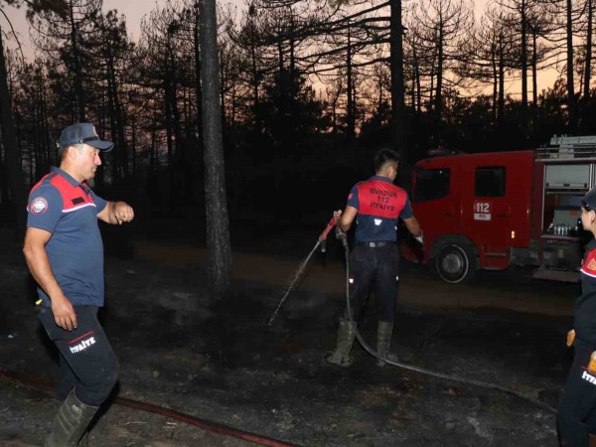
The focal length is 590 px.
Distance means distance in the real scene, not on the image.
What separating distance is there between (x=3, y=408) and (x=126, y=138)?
154ft

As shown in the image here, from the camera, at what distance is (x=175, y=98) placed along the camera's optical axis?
124ft

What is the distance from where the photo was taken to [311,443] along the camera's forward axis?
15.4 feet

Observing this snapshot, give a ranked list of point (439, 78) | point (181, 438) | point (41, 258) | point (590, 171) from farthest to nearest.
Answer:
point (439, 78) > point (590, 171) > point (181, 438) > point (41, 258)

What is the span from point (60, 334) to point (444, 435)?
3.15 m

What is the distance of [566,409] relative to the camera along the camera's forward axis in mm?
3831

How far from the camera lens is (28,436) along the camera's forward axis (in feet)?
14.6

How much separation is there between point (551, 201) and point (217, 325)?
687cm

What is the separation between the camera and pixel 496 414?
5.29 m

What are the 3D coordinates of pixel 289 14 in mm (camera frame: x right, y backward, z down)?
(-283, -19517, -6905)

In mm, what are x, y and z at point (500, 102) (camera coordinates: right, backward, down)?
(11105, -32874, -6637)

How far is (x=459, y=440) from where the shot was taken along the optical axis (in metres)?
4.81

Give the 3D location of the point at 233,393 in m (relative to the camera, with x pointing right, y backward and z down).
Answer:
(-0.62, -5.73, 1.66)

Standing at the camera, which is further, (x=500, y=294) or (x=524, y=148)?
(x=524, y=148)

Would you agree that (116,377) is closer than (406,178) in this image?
Yes

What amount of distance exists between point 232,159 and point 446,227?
2299cm

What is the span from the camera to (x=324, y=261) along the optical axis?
49.6 feet

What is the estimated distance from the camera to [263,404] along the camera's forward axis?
5493 millimetres

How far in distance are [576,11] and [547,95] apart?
5.97 metres

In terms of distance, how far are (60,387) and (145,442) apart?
79cm

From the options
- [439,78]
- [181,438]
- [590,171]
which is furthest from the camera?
[439,78]

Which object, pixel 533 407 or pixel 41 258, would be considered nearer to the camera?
pixel 41 258

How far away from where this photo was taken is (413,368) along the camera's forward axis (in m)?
6.15
